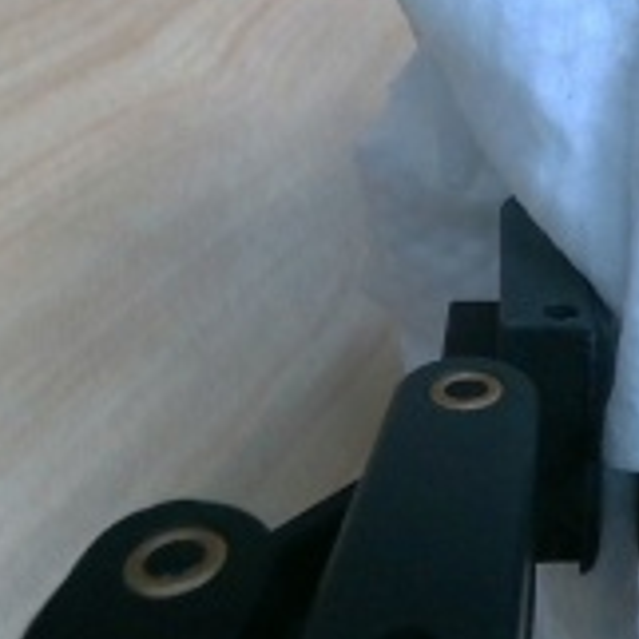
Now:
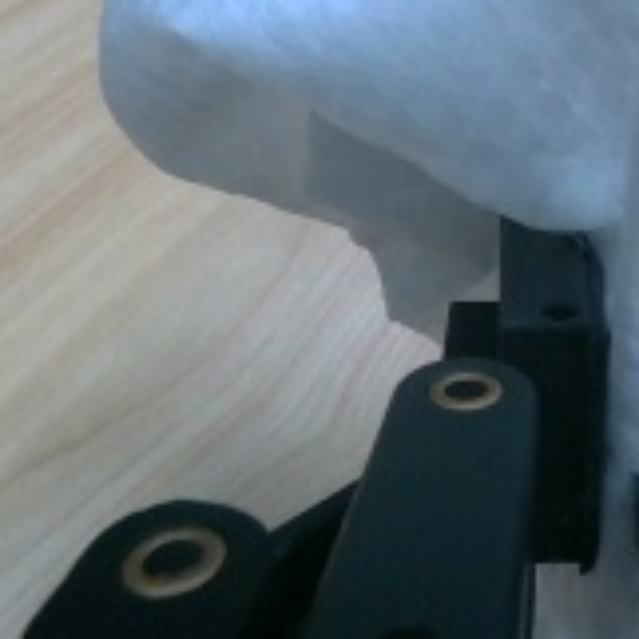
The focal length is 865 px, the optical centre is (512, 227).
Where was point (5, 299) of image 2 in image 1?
out of view
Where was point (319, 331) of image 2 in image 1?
out of view
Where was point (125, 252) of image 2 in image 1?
out of view
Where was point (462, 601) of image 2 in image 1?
on the gripper
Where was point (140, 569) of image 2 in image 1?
on the gripper
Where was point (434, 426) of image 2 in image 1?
on the gripper
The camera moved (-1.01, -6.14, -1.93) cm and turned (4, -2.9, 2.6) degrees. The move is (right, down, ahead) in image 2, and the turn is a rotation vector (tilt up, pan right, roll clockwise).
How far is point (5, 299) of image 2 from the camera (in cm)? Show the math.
Match in image 1: out of view, so can't triangulate
Depth ~ 20.1 cm
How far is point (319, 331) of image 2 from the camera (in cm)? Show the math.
Match in image 1: out of view, so can't triangulate
Depth ~ 20.7 cm
